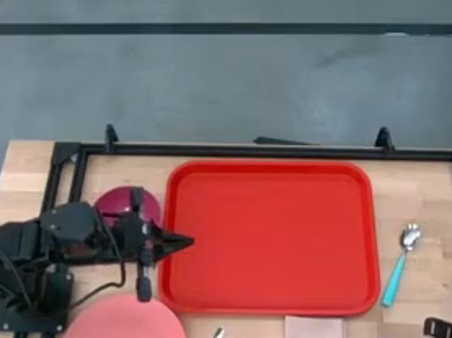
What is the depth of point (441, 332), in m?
0.882
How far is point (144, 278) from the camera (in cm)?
80.0
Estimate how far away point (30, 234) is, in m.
0.780
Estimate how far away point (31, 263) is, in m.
0.768
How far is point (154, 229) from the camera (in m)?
0.823
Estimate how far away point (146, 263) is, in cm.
82.2
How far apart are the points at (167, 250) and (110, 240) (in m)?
0.090
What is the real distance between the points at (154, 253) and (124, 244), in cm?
7.0
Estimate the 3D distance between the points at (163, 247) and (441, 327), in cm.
48.5
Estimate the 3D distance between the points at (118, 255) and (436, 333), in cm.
54.0
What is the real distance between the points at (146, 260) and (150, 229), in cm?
5.3
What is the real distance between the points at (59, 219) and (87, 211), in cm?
3.9
